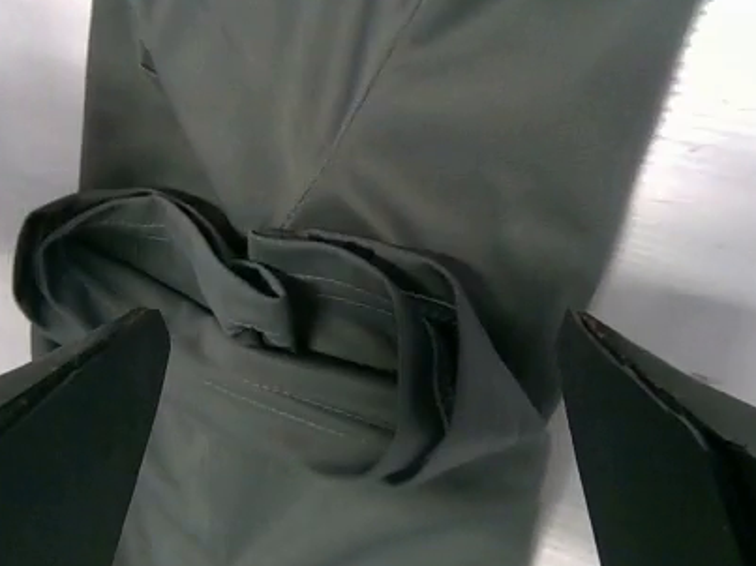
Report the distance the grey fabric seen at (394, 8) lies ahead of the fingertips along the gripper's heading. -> 11.5 centimeters
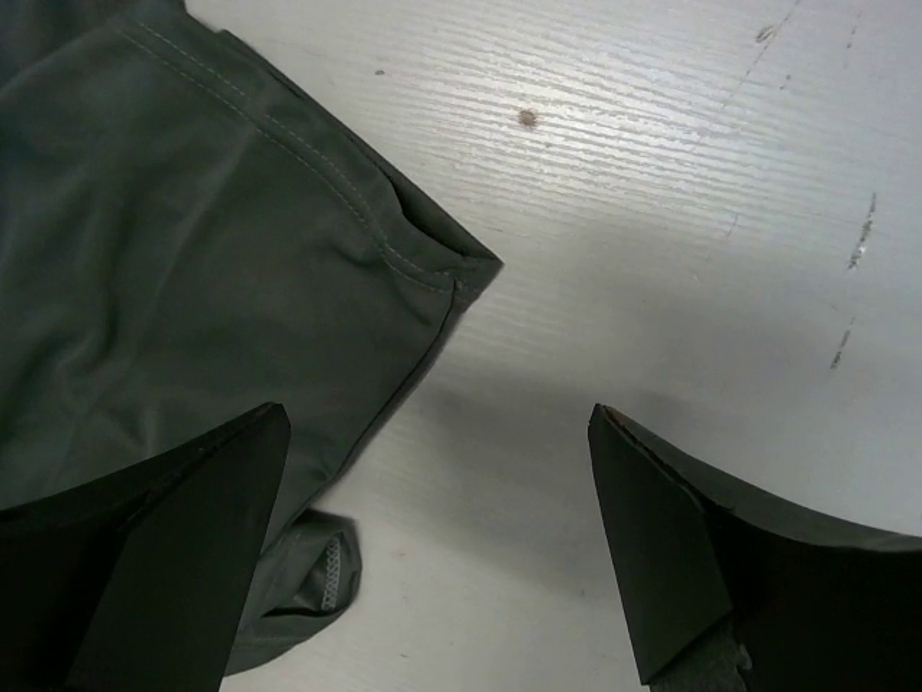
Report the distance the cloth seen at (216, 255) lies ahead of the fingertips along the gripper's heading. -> 9.5 centimeters
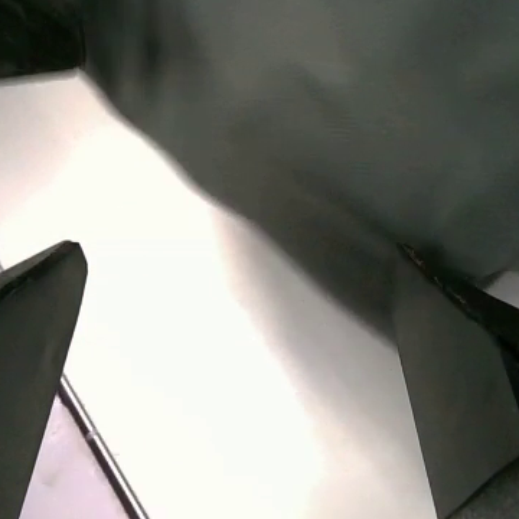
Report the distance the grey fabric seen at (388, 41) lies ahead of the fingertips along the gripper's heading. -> 3.7 centimeters
